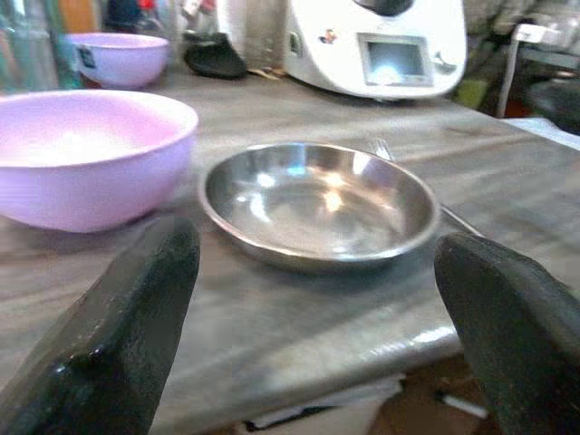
Taking the spot at pixel 547,314 as the reference, the spot at pixel 252,407 is farther away by 8.9 centimeters.
Taking the spot at pixel 348,368 as the reference, the spot at pixel 524,132 is farther away by 33.5 centimeters.
Taking the spot at pixel 12,224 as the reference, the spot at pixel 543,205 is farther away by 8.5 centimeters.
The distance between the camera and the spot at pixel 501,237 comes out to 26.4 centimeters.
The 3D distance between the spot at pixel 543,205 and the spot at pixel 348,368 comes to 25.7 centimeters.
